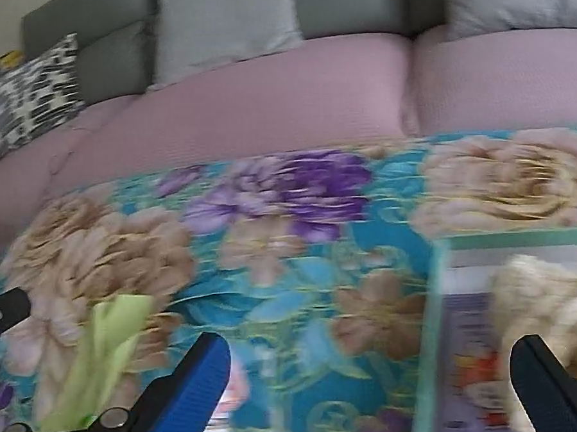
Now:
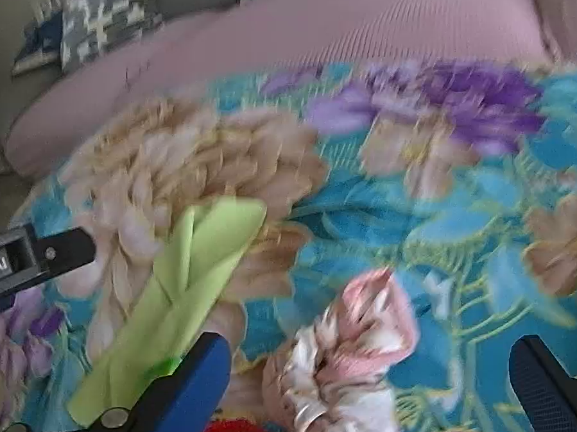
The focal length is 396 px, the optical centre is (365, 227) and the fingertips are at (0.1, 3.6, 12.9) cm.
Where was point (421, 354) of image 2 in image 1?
[251, 403]
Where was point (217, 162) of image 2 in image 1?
[120, 261]
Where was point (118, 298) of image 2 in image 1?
[53, 374]
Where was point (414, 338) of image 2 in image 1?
[244, 392]
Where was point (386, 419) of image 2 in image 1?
out of view
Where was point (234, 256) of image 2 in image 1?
[131, 338]
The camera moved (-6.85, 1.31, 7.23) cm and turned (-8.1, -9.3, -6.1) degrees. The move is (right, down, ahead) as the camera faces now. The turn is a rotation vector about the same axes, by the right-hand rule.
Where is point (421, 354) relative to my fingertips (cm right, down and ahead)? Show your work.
Same point in image 1: (251, 403)
Lens distortion: too large to triangulate
Depth: about 17.5 cm
Right of the camera: about 2.6 cm
Down from the camera: about 5.9 cm
Offset = (right, down, depth) - fingertips = (2.6, 5.9, 17.5) - (0.1, 3.6, 12.9) = (2.5, 2.3, 4.6) cm
Is that point where the fingertips would close? no
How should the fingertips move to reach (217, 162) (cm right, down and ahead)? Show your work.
Same point in image 1: (120, 261)
Lens distortion: too large to triangulate
Depth: about 32.0 cm
Right of the camera: about -12.7 cm
Down from the camera: about -5.6 cm
Offset = (right, down, depth) - fingertips = (-12.7, -5.6, 32.0) - (0.1, 3.6, 12.9) = (-12.8, -9.2, 19.1) cm
Is that point where the fingertips would close? no
